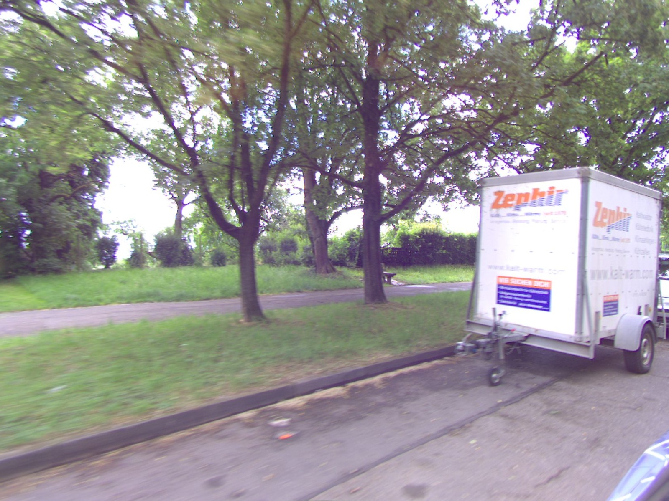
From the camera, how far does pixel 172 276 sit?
1541cm

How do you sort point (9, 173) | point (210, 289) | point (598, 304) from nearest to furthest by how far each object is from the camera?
point (598, 304), point (210, 289), point (9, 173)

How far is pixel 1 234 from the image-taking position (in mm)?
16062

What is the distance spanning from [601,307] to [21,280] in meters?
16.9

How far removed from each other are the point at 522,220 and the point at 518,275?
665 millimetres

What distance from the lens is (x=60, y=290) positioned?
12042 millimetres

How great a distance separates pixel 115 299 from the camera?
11362 mm

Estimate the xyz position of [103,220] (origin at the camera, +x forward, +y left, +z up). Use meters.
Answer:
(27.33, 15.39, 1.94)

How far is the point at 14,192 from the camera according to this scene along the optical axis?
15726mm

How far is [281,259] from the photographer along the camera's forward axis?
2091 cm

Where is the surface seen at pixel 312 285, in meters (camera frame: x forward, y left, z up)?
(15.16, 0.81, -1.25)

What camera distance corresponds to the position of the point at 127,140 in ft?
25.6

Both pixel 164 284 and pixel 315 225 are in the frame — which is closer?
pixel 164 284

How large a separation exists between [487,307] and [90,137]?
7.99 m

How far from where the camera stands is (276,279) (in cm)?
1615

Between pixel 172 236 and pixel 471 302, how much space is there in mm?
17210

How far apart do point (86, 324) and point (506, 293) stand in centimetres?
721

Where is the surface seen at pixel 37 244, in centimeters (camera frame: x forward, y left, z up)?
(1612, 1172, 25)

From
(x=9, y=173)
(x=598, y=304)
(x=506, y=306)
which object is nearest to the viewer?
(x=598, y=304)

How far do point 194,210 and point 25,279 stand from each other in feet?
32.8

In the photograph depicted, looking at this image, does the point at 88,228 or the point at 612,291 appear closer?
the point at 612,291

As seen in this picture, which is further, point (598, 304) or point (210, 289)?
point (210, 289)

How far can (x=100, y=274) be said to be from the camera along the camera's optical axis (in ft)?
50.4
